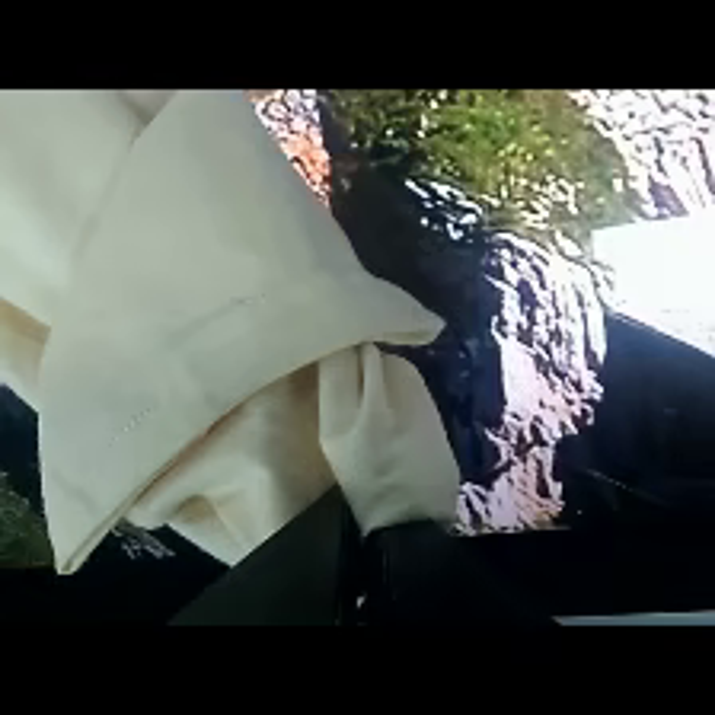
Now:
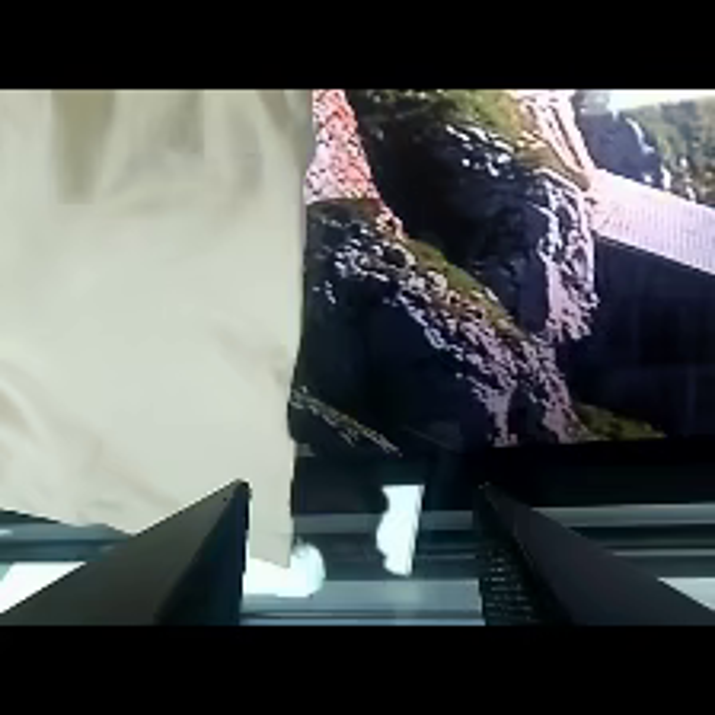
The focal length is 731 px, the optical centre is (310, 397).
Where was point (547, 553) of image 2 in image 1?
on the gripper
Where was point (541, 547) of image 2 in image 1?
on the gripper
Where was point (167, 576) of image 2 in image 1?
on the gripper
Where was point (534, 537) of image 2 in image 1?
on the gripper
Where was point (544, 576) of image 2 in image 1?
on the gripper
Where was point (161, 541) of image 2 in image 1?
on the gripper
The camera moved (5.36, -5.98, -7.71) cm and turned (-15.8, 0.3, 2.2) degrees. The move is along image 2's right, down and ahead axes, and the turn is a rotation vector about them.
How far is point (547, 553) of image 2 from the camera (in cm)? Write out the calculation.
In image 1: it moves with the camera, so can't triangulate
Estimated depth ≈ 12.7 cm
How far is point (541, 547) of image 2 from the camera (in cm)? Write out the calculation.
In image 1: it moves with the camera, so can't triangulate
Estimated depth ≈ 13.0 cm
